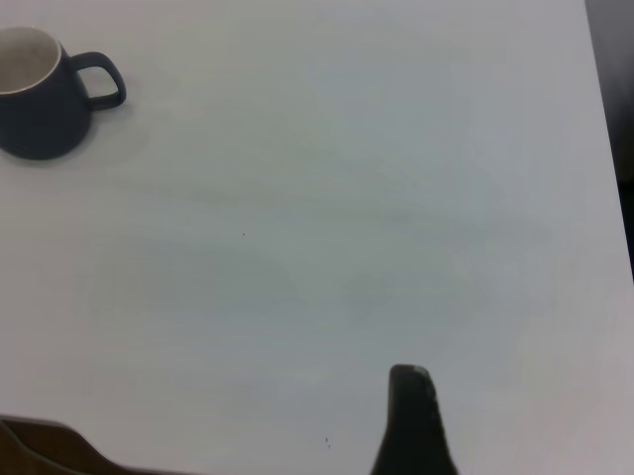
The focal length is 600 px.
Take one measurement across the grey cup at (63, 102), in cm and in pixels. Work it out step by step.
Real span ≈ 9.8 cm
Endpoints: (63, 47), (63, 154)
Apparent span = 154 − 47 = 107 px
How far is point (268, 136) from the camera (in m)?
0.58
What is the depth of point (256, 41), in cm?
63.5
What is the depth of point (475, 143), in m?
0.58
